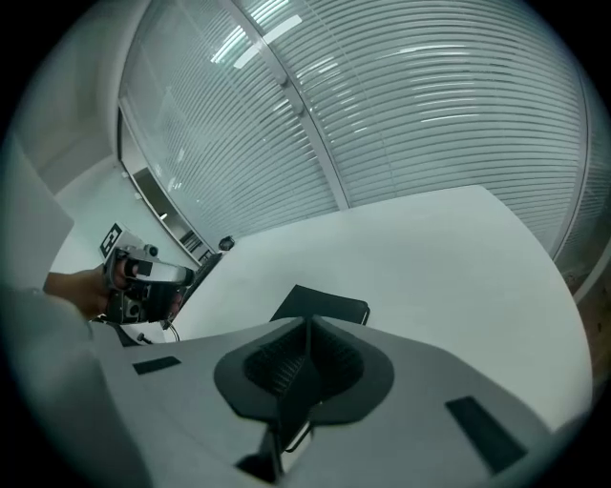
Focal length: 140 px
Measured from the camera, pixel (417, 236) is 25 cm away.
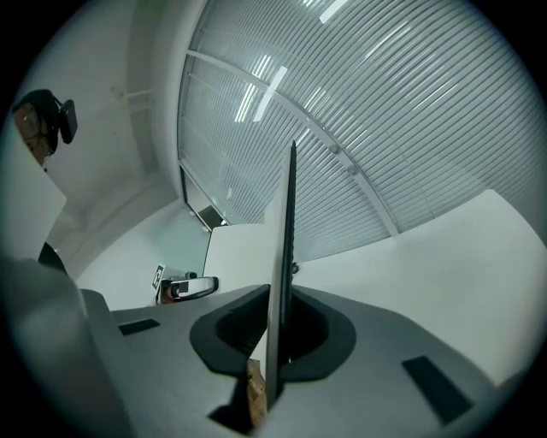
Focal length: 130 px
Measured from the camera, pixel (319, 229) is 73 cm away.
